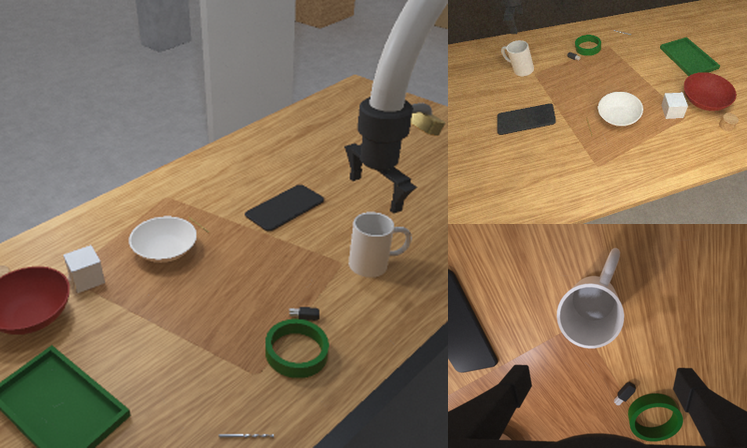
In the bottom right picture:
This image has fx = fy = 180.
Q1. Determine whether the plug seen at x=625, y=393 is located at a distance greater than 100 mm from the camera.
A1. Yes

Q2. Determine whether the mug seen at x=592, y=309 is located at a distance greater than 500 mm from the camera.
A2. No

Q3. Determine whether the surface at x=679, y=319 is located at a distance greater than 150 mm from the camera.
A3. Yes

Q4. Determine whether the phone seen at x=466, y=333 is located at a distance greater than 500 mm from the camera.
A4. No

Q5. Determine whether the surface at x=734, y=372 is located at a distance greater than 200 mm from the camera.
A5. Yes

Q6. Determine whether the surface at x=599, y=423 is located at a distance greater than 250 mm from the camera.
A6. Yes

